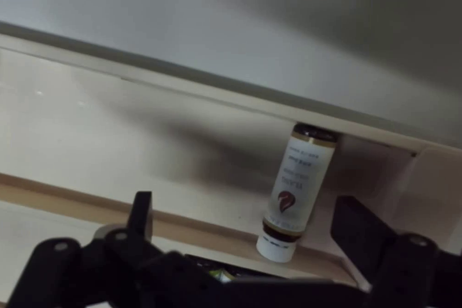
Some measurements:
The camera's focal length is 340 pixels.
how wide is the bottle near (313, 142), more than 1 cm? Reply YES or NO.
YES.
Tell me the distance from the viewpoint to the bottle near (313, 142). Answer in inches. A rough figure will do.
Approx. 7 in.
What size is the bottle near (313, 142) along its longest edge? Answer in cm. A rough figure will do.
Approx. 8 cm.
